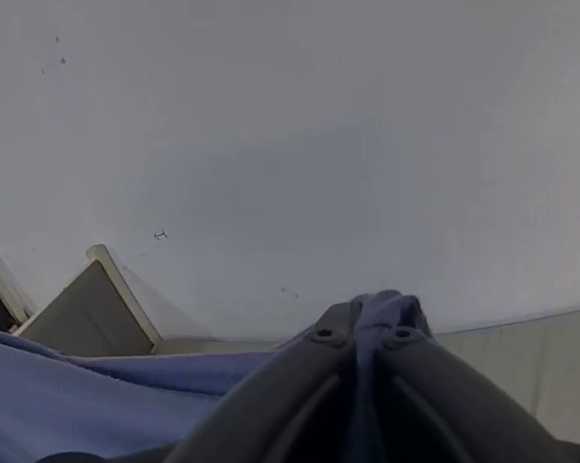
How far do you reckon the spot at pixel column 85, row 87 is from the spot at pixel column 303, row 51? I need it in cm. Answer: around 63.8 cm
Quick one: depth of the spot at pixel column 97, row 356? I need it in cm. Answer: around 127.1 cm
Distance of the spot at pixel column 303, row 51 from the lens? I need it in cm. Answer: around 80.1 cm
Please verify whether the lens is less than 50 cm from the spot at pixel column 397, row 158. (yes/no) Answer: no
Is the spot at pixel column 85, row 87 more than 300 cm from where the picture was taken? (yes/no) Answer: no
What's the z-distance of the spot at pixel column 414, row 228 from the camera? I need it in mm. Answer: around 950 mm
